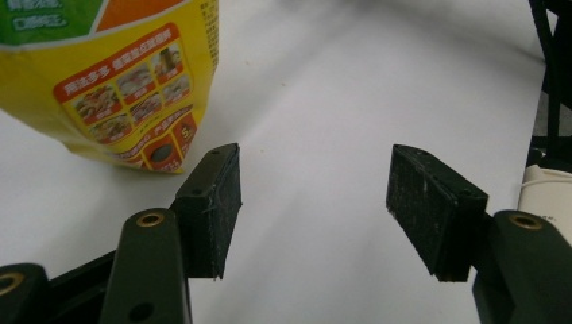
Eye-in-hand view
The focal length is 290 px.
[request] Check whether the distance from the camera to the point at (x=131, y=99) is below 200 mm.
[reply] yes
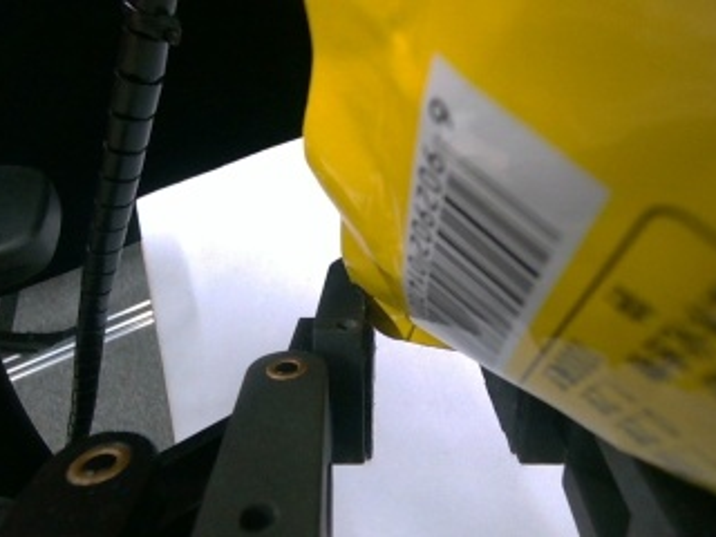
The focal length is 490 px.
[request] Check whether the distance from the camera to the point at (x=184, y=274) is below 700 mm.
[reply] yes
